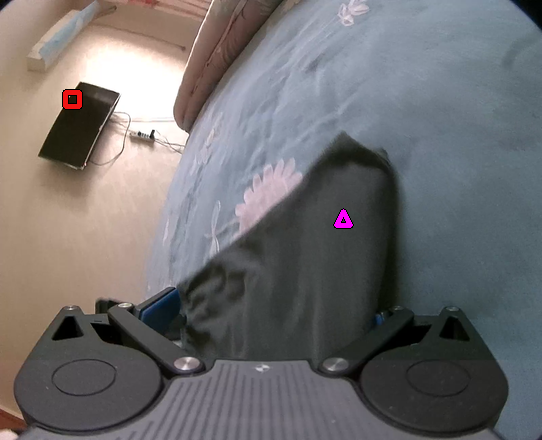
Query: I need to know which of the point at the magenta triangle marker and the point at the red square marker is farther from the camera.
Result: the point at the red square marker
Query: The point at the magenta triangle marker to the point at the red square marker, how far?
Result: ~2.250 metres
